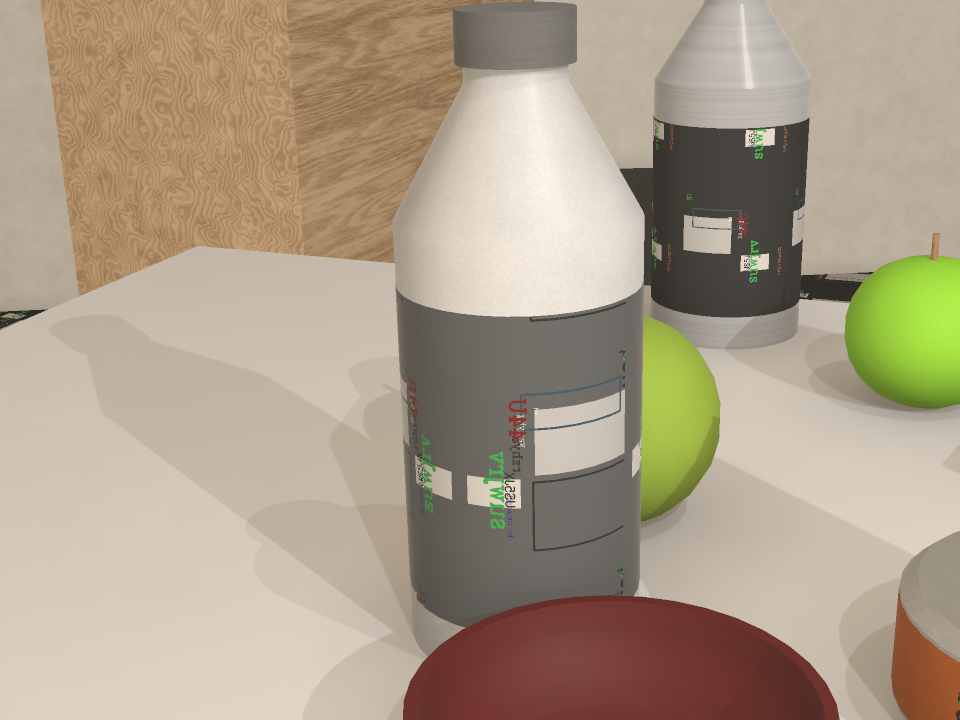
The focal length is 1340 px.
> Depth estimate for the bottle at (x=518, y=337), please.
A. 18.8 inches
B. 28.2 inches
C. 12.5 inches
C. 12.5 inches
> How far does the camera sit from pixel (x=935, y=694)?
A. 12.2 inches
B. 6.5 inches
A. 12.2 inches
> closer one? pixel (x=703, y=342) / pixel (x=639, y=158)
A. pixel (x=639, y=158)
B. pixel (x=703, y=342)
B. pixel (x=703, y=342)
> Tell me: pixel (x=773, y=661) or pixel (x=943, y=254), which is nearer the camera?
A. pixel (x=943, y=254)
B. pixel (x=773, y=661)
B. pixel (x=773, y=661)
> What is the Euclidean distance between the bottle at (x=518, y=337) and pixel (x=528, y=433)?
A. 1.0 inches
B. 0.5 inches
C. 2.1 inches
A. 1.0 inches
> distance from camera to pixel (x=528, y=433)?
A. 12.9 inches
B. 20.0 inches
A. 12.9 inches
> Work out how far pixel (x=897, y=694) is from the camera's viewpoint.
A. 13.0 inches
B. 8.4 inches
A. 13.0 inches
